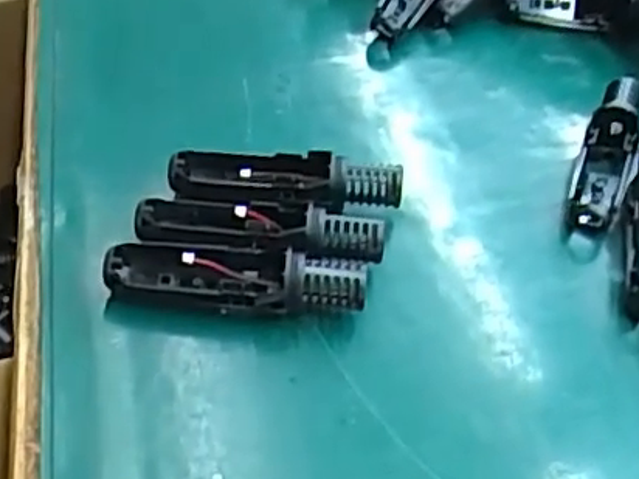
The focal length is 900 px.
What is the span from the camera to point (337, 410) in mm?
399

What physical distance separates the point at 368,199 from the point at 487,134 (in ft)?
0.373

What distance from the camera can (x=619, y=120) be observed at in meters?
0.532

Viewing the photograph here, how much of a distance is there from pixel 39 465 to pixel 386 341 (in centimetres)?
16.5

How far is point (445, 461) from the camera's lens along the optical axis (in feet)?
1.265

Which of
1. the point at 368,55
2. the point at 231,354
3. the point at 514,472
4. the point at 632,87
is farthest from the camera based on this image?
the point at 368,55

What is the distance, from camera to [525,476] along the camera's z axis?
1.248 ft

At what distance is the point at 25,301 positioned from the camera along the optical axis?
42.7 cm

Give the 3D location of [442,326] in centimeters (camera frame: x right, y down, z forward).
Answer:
(6.0, 4.2, 43.8)

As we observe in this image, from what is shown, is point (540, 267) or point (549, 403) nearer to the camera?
point (549, 403)

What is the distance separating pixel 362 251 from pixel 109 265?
121 mm

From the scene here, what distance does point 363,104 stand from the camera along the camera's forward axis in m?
0.558

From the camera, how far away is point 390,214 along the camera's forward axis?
18.94 inches

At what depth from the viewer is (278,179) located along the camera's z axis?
1.553 feet

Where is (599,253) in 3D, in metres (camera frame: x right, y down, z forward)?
(0.153, 0.008, 0.493)

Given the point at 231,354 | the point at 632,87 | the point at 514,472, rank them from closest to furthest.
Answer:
1. the point at 514,472
2. the point at 231,354
3. the point at 632,87

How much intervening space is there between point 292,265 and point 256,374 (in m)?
0.052

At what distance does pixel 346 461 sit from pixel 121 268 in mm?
144

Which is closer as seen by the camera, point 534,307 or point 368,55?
point 534,307

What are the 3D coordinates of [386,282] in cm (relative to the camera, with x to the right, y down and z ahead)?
(3.4, 2.2, 44.9)

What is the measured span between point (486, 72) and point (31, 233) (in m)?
0.315

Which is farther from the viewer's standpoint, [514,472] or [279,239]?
[279,239]

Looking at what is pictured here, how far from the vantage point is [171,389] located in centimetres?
39.5
